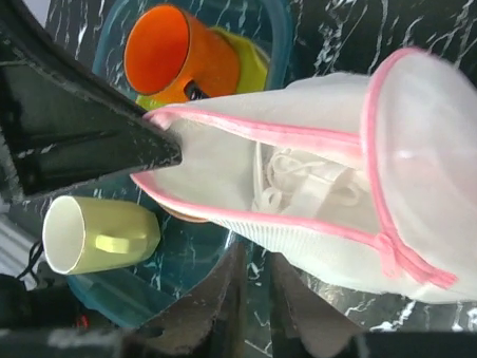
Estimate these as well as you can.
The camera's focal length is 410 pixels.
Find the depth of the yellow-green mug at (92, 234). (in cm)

Around 41.1 centimeters.

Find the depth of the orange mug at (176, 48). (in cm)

Around 41.0 centimeters.

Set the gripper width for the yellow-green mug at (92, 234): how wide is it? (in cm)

I'd estimate 7.5 centimeters.

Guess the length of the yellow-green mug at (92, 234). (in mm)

Best guess, 127 millimeters.

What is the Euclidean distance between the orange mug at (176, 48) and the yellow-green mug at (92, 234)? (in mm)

The distance is about 204 millimeters.

